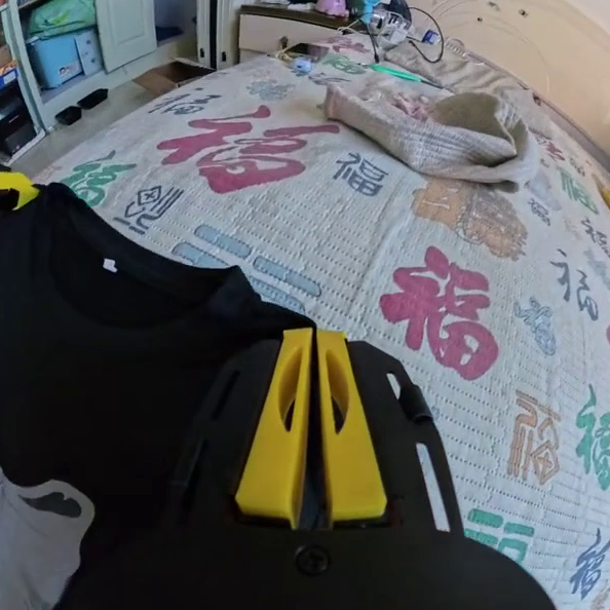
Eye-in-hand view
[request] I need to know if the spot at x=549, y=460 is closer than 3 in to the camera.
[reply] no
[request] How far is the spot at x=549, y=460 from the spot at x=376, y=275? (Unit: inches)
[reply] 9.2
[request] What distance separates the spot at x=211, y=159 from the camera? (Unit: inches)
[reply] 11.8
